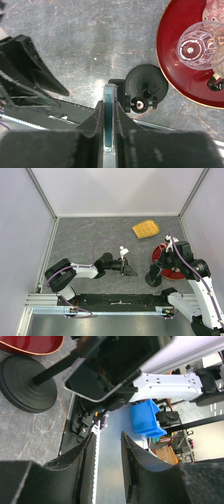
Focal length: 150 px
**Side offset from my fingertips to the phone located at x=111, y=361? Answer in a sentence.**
The lateral offset of the phone located at x=111, y=361 from the gripper fingertips is 0.4 cm to the right.

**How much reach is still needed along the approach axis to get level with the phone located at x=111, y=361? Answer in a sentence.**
Projected onto the approach axis, the distance from the fingertips to the phone located at x=111, y=361 comes to 9.6 cm.

